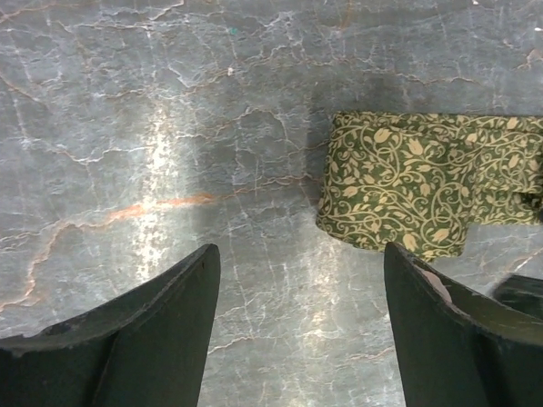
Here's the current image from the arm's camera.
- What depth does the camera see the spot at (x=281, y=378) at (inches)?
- 9.1 in
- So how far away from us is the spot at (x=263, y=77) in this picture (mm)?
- 195 mm
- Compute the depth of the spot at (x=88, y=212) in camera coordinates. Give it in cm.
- 20.1 cm
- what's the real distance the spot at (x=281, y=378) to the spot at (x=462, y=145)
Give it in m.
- 0.163 m
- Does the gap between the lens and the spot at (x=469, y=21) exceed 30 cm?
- no
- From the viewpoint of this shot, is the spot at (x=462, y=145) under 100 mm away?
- no
